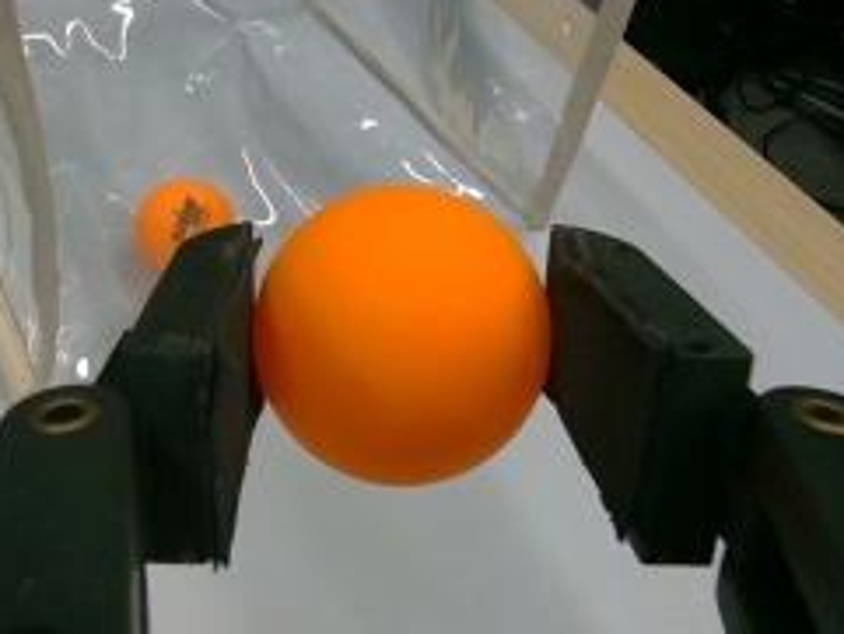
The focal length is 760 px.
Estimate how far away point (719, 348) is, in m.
0.07
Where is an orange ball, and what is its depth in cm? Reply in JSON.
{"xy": [183, 208], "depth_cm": 29.1}
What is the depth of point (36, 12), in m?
0.39
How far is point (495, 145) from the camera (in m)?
0.40
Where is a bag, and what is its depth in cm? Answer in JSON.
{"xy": [285, 8], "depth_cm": 45.1}
